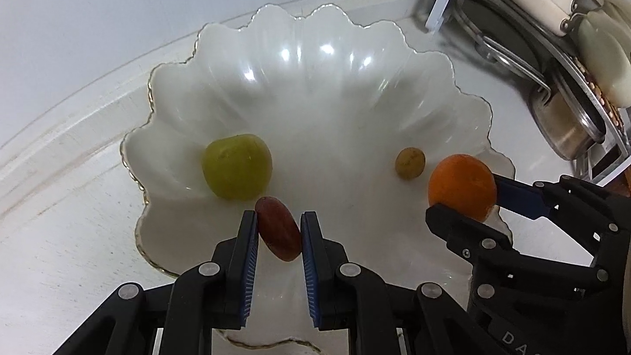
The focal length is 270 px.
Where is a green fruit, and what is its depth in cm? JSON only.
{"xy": [237, 164], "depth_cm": 17.0}
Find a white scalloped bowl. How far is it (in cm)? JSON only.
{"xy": [336, 95], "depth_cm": 25.7}
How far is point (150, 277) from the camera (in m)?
0.17
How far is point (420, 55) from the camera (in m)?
0.23
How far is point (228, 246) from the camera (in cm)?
9.6
